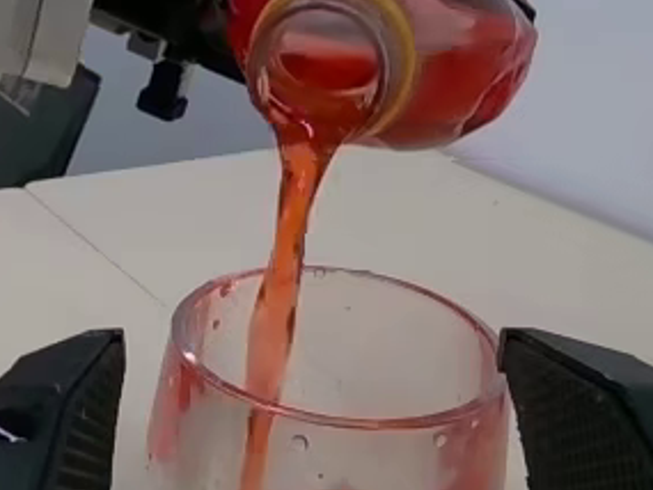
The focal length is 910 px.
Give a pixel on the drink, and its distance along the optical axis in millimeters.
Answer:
(278, 296), 183 millimeters

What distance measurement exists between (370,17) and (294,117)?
0.99 inches

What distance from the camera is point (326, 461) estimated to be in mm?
148

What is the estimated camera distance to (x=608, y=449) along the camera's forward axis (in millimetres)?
79

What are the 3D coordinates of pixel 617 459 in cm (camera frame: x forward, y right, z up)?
(7.8, 2.4, -1.8)

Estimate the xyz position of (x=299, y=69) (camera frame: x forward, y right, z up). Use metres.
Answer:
(0.184, -0.006, 0.035)

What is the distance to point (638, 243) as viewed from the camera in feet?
2.416

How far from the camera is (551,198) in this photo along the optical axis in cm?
81.6

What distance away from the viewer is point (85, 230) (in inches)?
25.70

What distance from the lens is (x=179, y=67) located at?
242 millimetres

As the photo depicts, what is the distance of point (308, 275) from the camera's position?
18.6 centimetres

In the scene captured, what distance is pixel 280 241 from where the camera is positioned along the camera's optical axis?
181 millimetres
